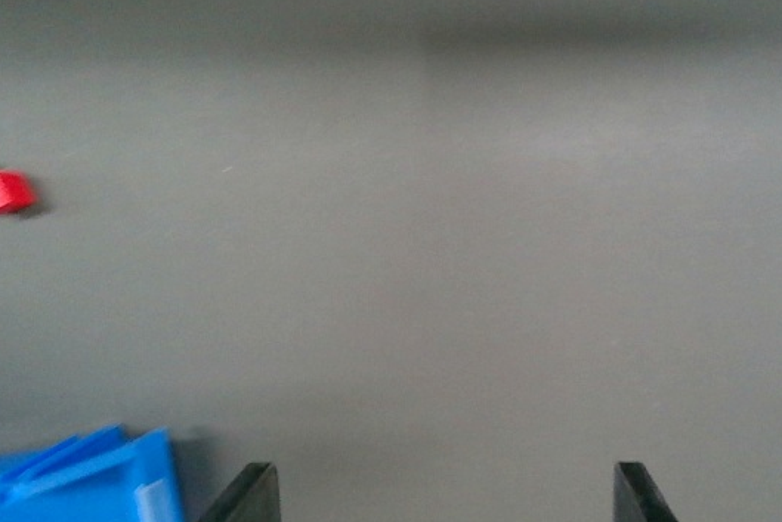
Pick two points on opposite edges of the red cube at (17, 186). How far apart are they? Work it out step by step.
True span ≈ 4.3 cm
Endpoints: (17, 172), (17, 212)
Span in the image = 212 - 172 = 40 px
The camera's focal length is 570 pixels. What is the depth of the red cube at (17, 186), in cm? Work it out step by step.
Depth = focal length · true span / span in the image = 570 · 4.3 / 40 = 61.3 cm
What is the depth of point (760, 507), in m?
0.647
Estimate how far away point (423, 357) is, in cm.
62.9
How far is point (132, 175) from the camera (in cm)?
61.0
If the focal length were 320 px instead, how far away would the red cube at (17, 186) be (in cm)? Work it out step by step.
Depth = focal length · true span / span in the image = 320 · 4.3 / 40 = 34.4 cm
